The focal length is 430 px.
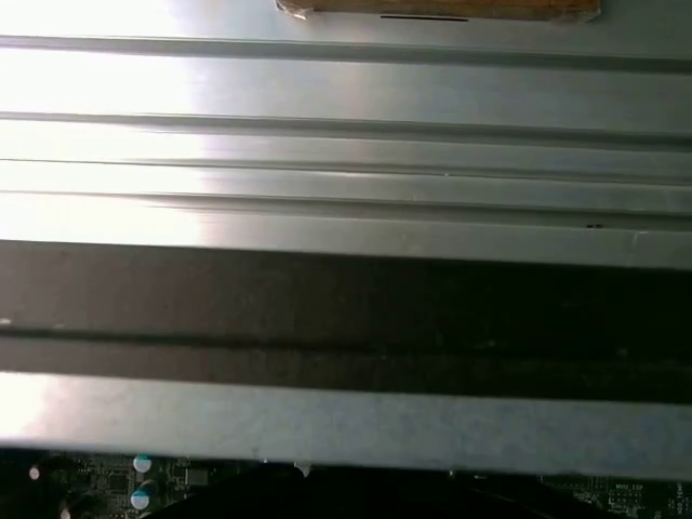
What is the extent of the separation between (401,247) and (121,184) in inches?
5.69

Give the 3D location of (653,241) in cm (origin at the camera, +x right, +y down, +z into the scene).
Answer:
(15.6, -1.1, 21.4)

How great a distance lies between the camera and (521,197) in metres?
0.213

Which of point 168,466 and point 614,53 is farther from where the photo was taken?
point 614,53

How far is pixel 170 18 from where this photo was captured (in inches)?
8.57

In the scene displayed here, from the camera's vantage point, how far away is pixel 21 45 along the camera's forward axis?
0.717 ft

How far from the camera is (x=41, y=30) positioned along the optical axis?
0.718ft

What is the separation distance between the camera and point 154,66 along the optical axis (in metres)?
0.217

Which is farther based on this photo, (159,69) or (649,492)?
(159,69)

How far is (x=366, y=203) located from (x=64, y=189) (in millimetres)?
153

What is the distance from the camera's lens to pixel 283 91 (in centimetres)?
21.6

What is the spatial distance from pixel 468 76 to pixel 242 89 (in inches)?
4.51

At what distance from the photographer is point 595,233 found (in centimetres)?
21.5

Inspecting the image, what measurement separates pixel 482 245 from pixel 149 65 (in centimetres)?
19.3

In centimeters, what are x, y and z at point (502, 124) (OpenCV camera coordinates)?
(7.9, -7.0, 21.4)

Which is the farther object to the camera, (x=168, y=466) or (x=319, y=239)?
(x=319, y=239)

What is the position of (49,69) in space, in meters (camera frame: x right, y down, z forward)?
(-0.151, -0.100, 0.218)

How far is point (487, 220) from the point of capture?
215 mm

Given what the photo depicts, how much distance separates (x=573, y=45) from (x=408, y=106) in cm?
9.0

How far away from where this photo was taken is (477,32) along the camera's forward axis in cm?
21.6

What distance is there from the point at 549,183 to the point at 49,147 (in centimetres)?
25.3
